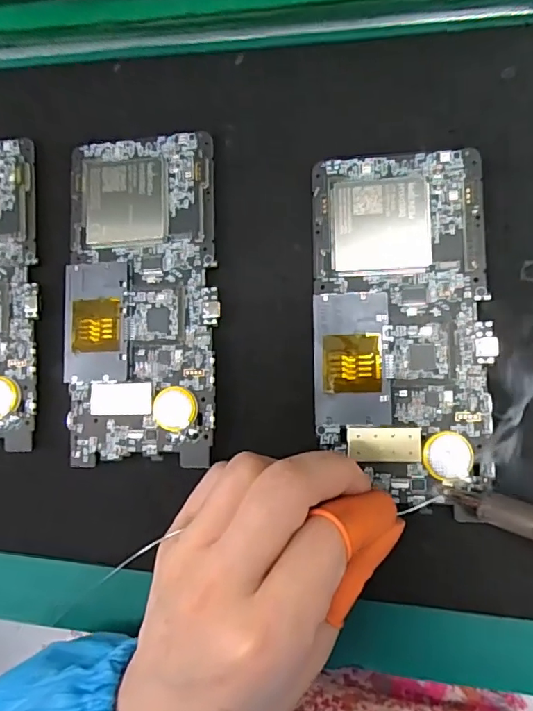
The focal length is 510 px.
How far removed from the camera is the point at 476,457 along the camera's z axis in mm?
211

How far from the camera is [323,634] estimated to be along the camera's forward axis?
188 mm

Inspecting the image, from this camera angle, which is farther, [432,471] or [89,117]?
[89,117]

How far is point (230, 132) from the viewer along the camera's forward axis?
242 millimetres

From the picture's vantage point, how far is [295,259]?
9.21 inches

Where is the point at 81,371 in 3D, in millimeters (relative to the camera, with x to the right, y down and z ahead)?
(-87, 8, 239)

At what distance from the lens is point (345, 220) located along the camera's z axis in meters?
0.223

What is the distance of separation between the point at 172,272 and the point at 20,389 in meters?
0.093

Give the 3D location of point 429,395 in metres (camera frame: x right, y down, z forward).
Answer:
(0.069, 0.017, 0.215)

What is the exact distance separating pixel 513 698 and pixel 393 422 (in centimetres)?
22.8

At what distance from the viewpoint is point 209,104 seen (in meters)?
0.242

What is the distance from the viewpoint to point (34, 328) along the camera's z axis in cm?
25.0

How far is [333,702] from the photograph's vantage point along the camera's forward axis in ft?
0.933

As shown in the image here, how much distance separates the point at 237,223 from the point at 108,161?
70 millimetres

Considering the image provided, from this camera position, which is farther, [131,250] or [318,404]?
[131,250]

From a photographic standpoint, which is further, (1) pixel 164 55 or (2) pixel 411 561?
(1) pixel 164 55

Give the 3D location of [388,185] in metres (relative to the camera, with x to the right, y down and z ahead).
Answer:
(0.053, -0.074, 0.221)

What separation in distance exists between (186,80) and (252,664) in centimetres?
24.2

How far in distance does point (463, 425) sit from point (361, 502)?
2.33 inches

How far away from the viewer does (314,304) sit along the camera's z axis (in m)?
0.223

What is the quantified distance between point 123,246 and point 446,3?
184mm
